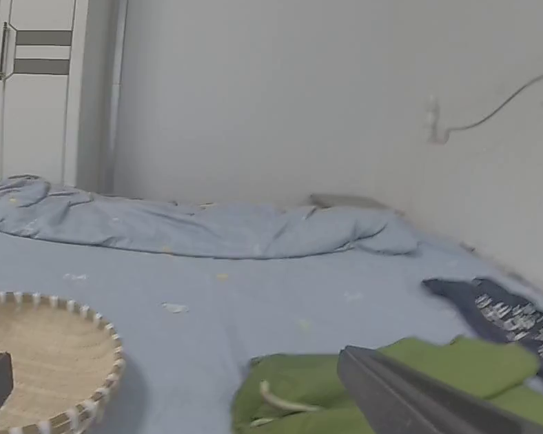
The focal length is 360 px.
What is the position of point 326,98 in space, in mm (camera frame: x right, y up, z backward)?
(331, 661, -1991)

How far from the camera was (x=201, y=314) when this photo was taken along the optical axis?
0.63 metres

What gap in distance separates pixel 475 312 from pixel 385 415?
827 millimetres

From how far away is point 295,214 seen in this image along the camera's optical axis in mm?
1190

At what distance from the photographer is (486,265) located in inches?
46.50

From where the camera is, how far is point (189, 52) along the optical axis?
1.72 meters

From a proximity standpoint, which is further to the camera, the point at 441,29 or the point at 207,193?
the point at 207,193

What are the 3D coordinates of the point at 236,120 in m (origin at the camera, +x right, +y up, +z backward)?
(-0.175, 0.522, -1.886)

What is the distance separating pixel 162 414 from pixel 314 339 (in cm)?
30.8

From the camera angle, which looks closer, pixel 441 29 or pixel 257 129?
pixel 441 29

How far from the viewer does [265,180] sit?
6.609 feet

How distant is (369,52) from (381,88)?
0.718ft

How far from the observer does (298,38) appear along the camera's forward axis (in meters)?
1.86

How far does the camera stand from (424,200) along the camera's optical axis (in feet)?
5.36

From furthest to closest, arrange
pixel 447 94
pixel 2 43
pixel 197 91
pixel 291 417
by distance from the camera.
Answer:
pixel 197 91, pixel 447 94, pixel 2 43, pixel 291 417

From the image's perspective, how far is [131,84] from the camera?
1.69 meters

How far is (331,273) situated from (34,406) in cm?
75.6

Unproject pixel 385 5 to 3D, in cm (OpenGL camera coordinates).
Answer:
(73.4, 121.7, -193.7)

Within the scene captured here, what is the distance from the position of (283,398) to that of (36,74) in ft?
4.58

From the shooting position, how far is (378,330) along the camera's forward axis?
686mm

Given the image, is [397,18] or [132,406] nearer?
[132,406]

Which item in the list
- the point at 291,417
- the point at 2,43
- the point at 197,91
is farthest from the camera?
the point at 197,91

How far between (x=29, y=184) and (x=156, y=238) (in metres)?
0.52
